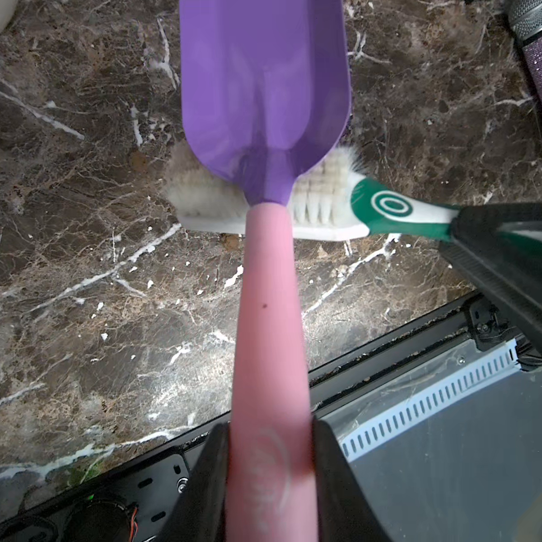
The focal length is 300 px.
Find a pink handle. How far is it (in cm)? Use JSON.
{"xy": [270, 477], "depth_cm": 7.2}
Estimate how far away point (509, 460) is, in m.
0.46
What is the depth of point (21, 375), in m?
0.31
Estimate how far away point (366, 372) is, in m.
0.40
